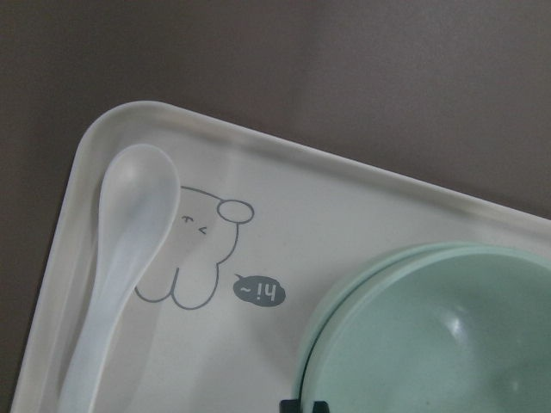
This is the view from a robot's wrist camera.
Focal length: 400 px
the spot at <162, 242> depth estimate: 7.7 in
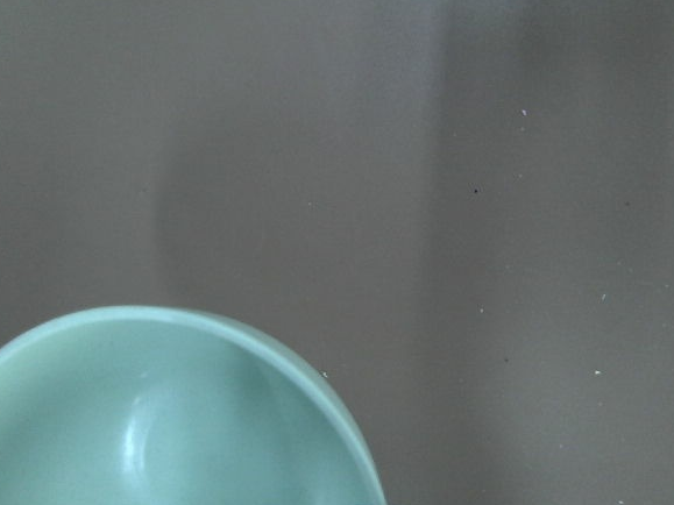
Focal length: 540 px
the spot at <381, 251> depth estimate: 11.0 in
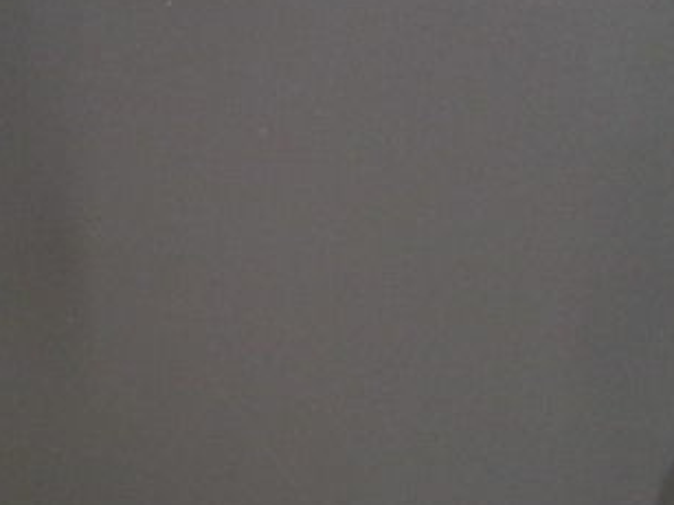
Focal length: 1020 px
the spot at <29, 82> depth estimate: 11.5 in
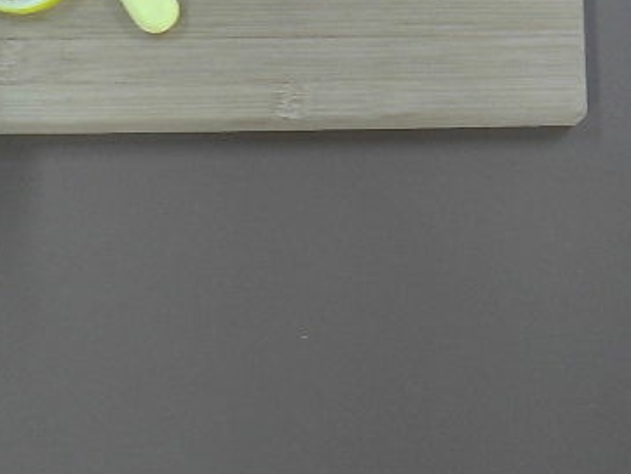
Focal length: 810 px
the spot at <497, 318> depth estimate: 15.4 in
